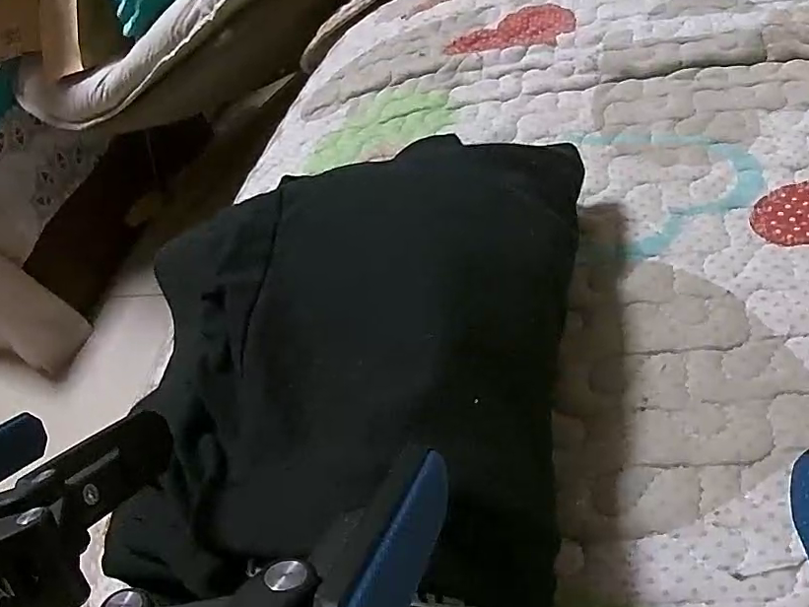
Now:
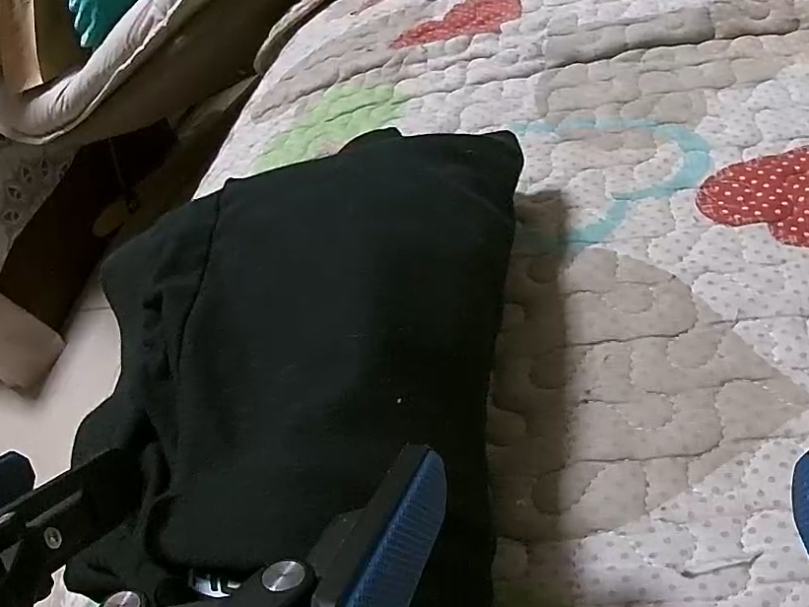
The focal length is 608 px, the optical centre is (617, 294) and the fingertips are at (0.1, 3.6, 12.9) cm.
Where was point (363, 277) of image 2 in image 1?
[435, 281]
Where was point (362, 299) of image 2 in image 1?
[435, 302]
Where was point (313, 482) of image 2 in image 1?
[375, 478]
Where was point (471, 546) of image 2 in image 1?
[536, 545]
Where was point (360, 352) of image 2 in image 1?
[432, 352]
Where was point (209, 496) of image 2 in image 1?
[266, 488]
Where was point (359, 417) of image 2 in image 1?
[430, 416]
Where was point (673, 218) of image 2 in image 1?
[728, 235]
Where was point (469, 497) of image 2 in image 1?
[533, 498]
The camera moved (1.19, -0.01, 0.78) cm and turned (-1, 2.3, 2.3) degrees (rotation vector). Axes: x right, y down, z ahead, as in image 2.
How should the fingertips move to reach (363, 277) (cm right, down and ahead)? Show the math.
In image 1: (435, 281)
Lens distortion: too large to triangulate
Depth ≈ 15.7 cm
Right of the camera ≈ -7.0 cm
Down from the camera ≈ -0.5 cm
From the fingertips = (right, down, depth) − fingertips = (-7.0, -0.5, 15.7) − (0.1, 3.6, 12.9) = (-7.1, -4.1, 2.8) cm
Would the fingertips close on that exact spot? no
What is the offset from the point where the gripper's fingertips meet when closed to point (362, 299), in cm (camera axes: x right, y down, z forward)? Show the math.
In image 1: (435, 302)
Lens distortion: too large to triangulate
Depth ≈ 15.2 cm
Right of the camera ≈ -6.8 cm
Down from the camera ≈ 0.1 cm
From the fingertips = (right, down, depth) − fingertips = (-6.8, 0.1, 15.2) − (0.1, 3.6, 12.9) = (-6.9, -3.5, 2.3) cm
Would the fingertips close on that exact spot? no
